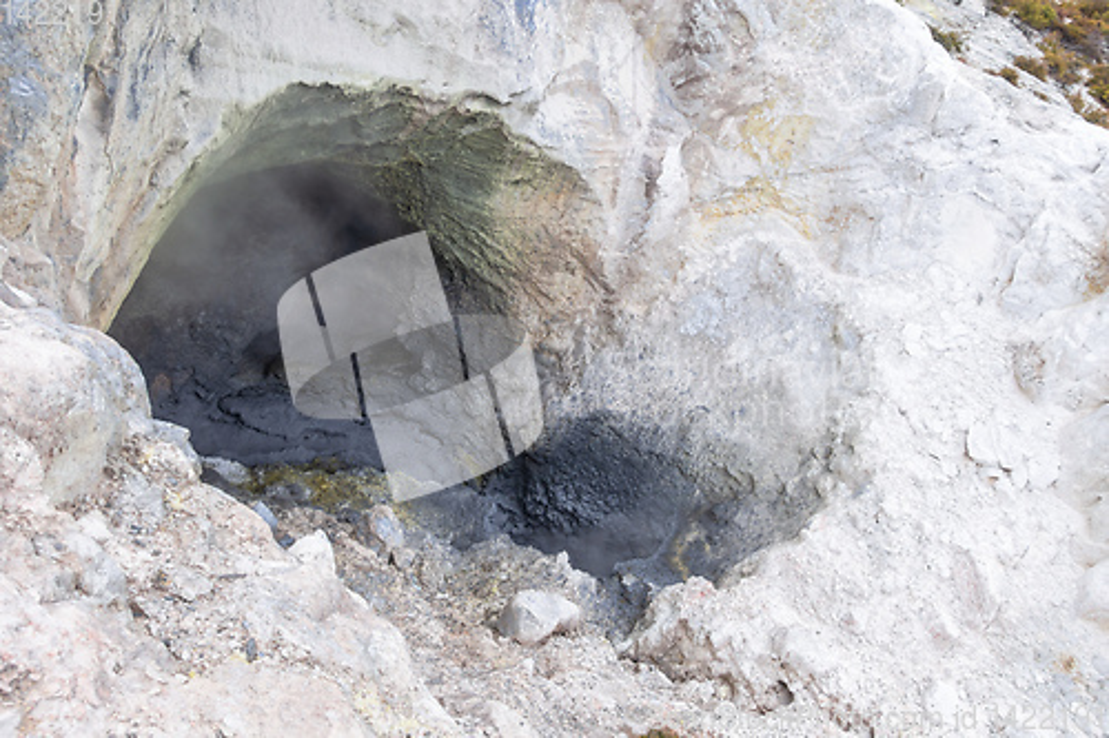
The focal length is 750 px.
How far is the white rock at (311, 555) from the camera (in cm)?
336.1
